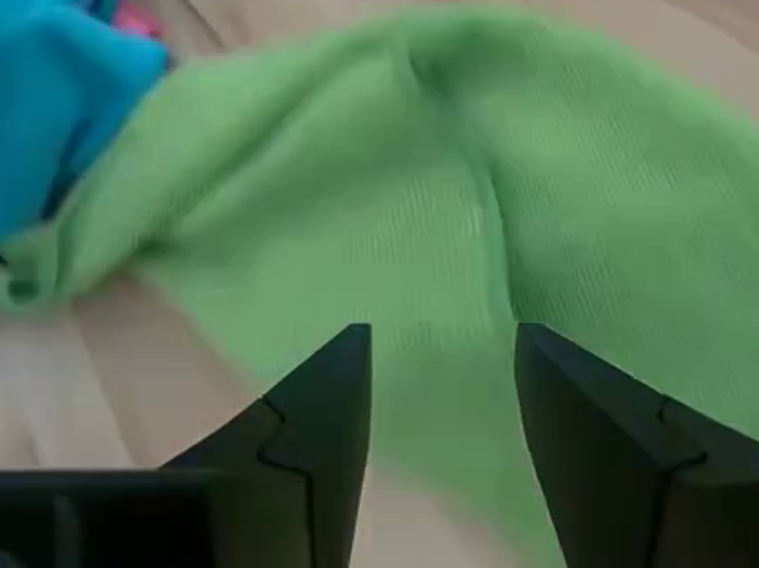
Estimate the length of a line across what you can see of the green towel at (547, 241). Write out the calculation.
Actual size ≈ 14.4 cm
Edge pixels: (428, 483), (638, 58)
Size in pixels = sqrt((638 - 428)^2 + (483 - 58)^2) = 474 px
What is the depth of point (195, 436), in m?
0.221
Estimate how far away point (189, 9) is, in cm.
30.8
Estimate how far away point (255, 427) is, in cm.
6.7
